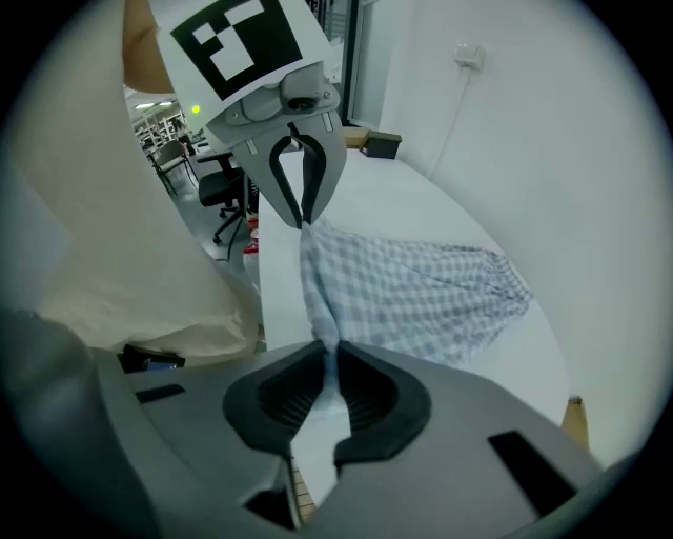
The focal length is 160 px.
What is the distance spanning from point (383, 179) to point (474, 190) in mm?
340

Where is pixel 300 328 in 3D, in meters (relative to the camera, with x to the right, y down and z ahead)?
(-0.042, 0.080, 0.189)

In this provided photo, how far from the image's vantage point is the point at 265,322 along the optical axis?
190 millimetres

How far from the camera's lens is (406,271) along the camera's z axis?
23.1cm

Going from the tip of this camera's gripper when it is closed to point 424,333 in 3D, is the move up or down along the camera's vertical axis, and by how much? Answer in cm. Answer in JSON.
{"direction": "down", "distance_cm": 2.8}

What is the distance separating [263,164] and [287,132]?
3.3 centimetres

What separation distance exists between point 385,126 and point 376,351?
94.8 cm

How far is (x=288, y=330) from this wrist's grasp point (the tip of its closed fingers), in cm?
9.9

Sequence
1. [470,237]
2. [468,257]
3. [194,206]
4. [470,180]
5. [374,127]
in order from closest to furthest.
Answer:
1. [468,257]
2. [470,237]
3. [470,180]
4. [374,127]
5. [194,206]

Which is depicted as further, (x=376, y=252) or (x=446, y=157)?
(x=446, y=157)

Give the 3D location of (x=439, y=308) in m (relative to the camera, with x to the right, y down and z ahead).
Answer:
(0.148, 0.062, 0.195)

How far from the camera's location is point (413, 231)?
12.33 inches

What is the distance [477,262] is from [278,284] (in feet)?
1.19

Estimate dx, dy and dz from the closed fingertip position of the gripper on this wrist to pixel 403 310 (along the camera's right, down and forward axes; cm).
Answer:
(9.5, 0.4, 8.1)

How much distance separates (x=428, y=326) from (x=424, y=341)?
2.4 cm

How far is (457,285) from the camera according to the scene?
224 mm

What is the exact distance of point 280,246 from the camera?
10.48 inches

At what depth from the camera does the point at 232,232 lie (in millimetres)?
1316

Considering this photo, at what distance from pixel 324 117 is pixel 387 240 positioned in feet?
0.72

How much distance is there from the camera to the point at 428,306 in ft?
0.64

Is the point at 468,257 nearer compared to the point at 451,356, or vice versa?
the point at 451,356

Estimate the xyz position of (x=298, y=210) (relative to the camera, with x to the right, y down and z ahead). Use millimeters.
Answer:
(-36, -56, 154)

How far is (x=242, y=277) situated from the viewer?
3.553ft

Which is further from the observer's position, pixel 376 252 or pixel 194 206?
pixel 194 206

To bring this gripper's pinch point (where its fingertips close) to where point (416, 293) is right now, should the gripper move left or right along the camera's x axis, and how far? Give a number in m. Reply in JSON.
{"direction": "right", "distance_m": 0.125}

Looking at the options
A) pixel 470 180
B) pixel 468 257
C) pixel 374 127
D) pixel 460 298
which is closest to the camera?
pixel 460 298

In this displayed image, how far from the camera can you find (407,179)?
1.612 ft
